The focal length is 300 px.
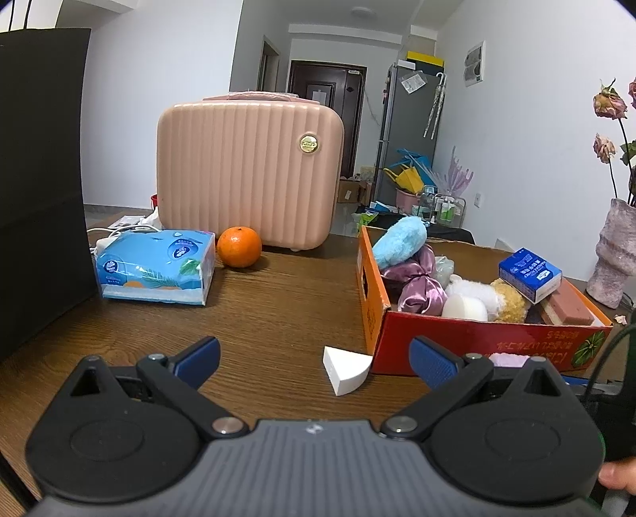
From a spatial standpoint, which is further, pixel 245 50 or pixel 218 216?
pixel 245 50

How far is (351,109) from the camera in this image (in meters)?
4.161

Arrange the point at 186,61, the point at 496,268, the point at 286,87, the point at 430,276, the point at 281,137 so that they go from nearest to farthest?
1. the point at 430,276
2. the point at 281,137
3. the point at 496,268
4. the point at 186,61
5. the point at 286,87

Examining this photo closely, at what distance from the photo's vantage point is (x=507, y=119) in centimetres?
129.6

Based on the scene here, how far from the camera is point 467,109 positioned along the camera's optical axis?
188.1 centimetres

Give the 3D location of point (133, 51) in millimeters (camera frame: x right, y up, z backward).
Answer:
(-1891, 2219, -2030)

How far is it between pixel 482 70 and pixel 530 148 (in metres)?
0.913

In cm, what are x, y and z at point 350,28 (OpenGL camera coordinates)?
(51.6, 350.0, -331.7)

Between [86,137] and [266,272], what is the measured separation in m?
3.603

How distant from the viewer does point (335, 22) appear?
3188mm

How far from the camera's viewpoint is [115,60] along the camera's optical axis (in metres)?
2.059

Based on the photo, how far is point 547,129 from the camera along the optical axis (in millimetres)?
940

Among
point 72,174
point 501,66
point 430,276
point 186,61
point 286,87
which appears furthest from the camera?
point 286,87

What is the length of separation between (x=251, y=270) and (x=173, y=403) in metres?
0.357

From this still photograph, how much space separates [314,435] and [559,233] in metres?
1.306

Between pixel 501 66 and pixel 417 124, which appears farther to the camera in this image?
pixel 417 124

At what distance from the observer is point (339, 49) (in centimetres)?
368.1

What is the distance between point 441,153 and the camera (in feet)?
8.222

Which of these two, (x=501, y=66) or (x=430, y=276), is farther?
(x=501, y=66)

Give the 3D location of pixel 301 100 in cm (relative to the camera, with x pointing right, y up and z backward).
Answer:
(-2.3, 27.5, -44.1)

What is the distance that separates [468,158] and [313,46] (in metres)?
3.394

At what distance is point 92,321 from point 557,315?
53.4cm

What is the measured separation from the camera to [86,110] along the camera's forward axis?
7.540ft
